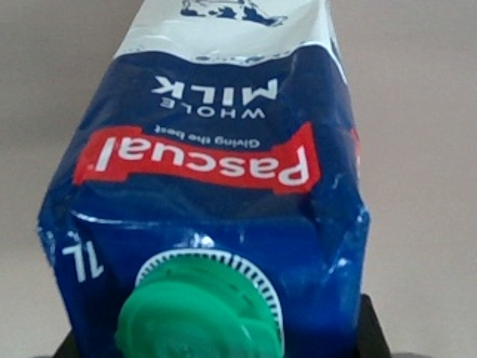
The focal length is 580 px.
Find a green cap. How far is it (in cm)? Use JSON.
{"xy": [202, 345], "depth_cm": 10.8}
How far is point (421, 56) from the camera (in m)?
0.436
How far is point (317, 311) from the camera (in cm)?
11.2
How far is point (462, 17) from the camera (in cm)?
42.3
